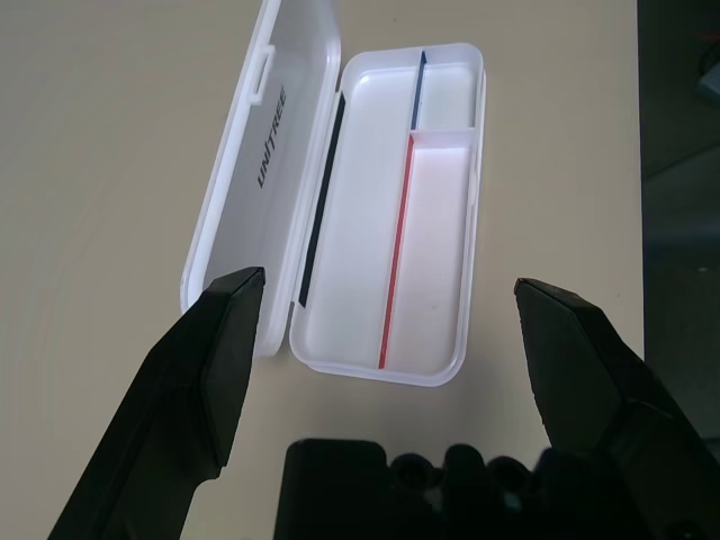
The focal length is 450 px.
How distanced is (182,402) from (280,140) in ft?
0.55

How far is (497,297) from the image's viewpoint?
0.727ft

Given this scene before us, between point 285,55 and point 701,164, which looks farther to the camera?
point 701,164

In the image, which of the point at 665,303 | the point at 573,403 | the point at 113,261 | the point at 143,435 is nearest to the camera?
the point at 143,435

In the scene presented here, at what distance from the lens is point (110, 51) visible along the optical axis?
391 millimetres

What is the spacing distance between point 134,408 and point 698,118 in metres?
1.30

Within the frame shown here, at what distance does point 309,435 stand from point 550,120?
0.706 ft

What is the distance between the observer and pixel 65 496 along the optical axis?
249 millimetres

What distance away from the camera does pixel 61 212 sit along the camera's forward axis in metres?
0.34

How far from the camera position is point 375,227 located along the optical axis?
9.83 inches

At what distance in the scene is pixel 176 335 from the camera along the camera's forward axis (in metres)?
0.09

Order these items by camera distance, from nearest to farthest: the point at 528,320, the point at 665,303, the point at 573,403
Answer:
the point at 573,403
the point at 528,320
the point at 665,303

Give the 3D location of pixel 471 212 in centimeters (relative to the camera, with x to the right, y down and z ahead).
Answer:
(5.9, -3.1, 23.5)

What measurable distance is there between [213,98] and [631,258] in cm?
29.6

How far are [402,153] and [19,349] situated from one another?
0.936 ft

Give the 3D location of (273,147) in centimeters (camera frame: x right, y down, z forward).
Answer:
(-4.1, -5.9, 21.5)

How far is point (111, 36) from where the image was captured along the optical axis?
399mm

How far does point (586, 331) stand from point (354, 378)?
15.3 cm

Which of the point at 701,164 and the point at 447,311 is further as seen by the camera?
the point at 701,164

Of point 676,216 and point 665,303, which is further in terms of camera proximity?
point 665,303

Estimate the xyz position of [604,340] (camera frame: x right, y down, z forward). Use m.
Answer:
(0.047, 0.014, 0.085)

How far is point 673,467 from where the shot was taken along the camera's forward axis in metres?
0.07

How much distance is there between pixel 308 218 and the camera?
0.829ft
